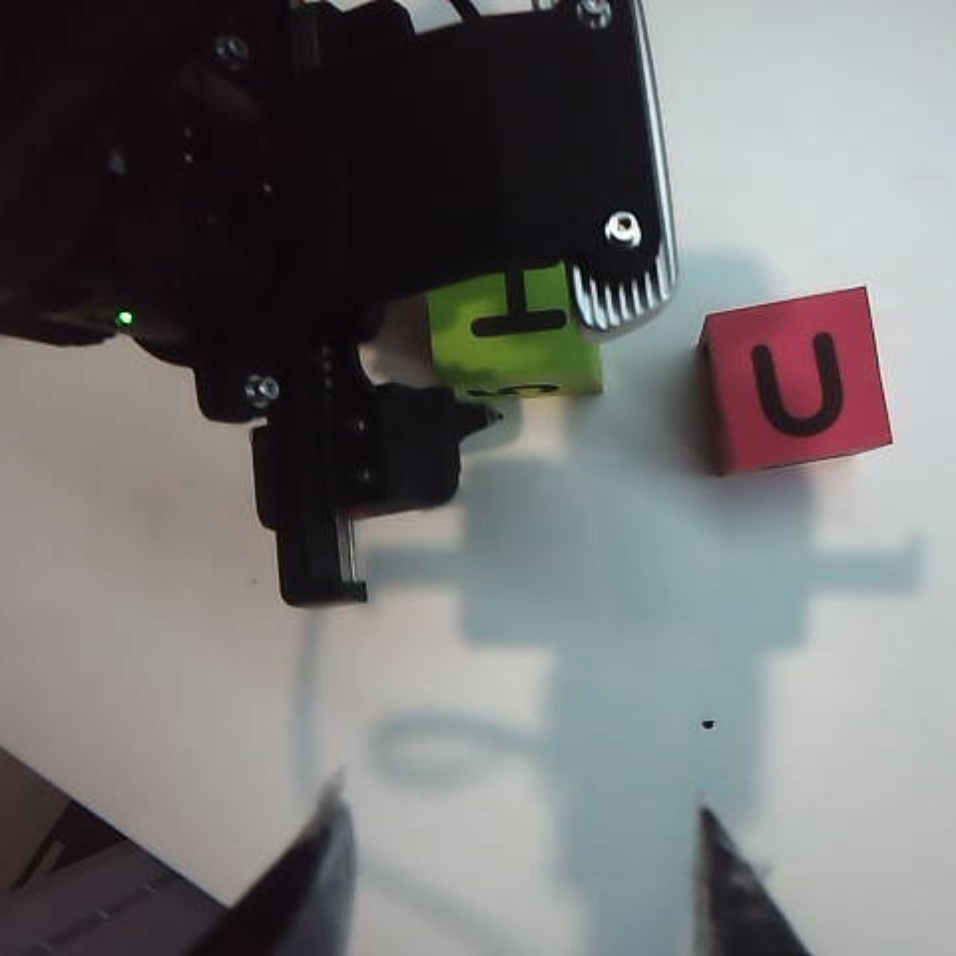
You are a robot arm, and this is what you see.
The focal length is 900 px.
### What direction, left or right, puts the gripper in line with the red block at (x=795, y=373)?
right

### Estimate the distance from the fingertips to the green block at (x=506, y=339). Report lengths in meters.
0.212

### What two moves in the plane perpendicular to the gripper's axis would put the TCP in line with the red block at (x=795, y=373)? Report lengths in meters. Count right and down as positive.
0.064, 0.039

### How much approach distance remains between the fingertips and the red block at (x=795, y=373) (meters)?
0.197

